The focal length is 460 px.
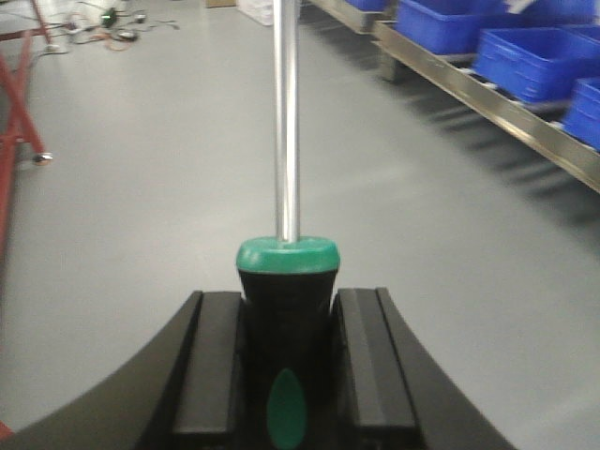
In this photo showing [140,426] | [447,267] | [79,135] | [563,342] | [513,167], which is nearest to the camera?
[140,426]

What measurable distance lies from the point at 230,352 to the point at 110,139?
2.295 meters

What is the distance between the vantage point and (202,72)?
272.5cm

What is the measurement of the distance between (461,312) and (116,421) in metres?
1.494

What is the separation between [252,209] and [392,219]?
0.533 metres

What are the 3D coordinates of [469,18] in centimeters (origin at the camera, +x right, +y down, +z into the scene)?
(72.4, -75.8, 189.3)

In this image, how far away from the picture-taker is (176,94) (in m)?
2.526

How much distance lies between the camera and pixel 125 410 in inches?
2.89

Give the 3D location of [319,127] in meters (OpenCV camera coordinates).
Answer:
(0.139, -0.376, 2.229)

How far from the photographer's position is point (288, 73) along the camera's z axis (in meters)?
0.119

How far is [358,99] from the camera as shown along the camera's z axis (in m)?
2.424

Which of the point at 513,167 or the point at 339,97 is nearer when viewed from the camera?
the point at 513,167

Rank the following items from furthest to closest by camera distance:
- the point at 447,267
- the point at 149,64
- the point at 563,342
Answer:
the point at 149,64, the point at 447,267, the point at 563,342

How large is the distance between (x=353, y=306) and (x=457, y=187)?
6.195 ft

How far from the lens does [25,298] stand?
1.510 metres

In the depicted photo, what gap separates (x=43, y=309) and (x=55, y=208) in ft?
1.649

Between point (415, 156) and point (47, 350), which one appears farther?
point (415, 156)

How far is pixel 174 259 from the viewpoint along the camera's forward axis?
1616mm

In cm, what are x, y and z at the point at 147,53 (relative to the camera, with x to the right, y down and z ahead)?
(-90.3, -95.9, 295.2)

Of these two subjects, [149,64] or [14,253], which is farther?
[149,64]

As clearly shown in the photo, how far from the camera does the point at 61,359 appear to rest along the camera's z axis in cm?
134.3

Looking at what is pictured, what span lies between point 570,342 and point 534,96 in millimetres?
837

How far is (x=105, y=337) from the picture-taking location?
1394 mm
